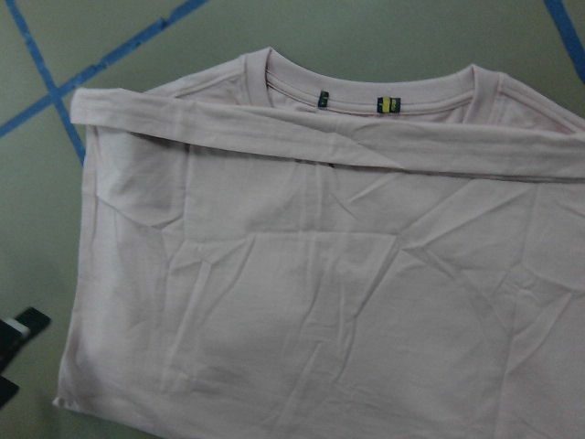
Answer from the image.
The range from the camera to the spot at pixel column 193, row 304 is 37.8 centimeters.
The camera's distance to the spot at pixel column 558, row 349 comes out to 31.0 centimeters.
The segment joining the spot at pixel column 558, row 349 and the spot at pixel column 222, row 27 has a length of 36.1 centimeters.
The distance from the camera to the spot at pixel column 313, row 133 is 33.5 centimeters.
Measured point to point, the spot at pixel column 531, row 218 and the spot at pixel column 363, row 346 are 16.2 centimeters apart.
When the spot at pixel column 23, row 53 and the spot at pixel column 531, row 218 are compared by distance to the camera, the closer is the spot at pixel column 531, row 218.
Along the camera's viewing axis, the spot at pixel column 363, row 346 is 34.6 centimeters out.
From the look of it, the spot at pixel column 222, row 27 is 35.0 centimeters from the camera.
